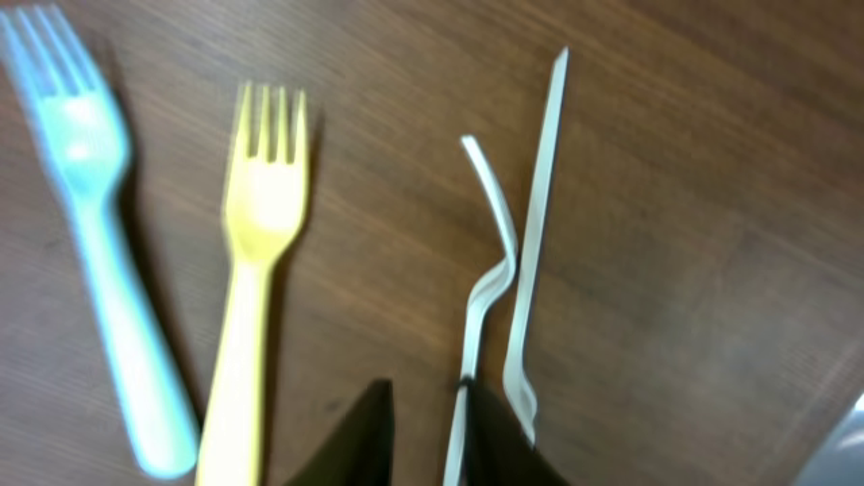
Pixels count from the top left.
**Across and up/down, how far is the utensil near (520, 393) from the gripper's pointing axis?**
right 35 millimeters, down 55 millimeters

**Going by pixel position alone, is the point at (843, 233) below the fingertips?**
no

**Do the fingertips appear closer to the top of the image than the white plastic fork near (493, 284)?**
no

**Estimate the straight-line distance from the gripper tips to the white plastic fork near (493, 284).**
73 millimeters

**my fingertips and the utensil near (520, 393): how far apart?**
86 millimeters

